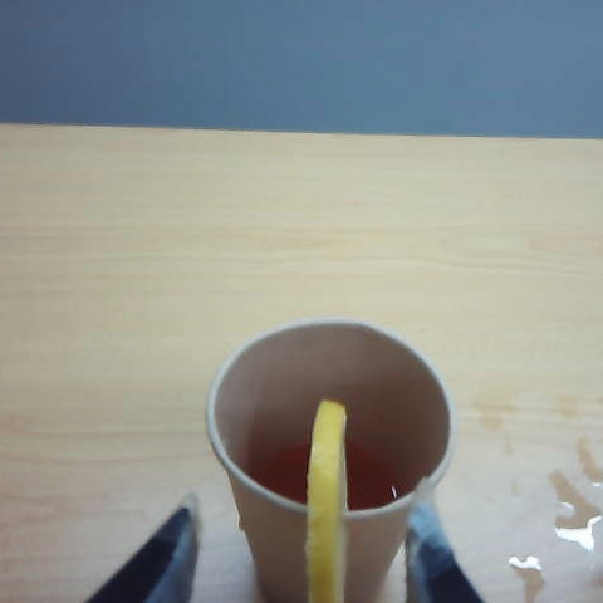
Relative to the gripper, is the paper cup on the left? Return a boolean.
true
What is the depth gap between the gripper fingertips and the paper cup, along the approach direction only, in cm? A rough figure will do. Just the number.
10
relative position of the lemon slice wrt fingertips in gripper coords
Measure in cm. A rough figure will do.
right 0 / down 2 / forward 2
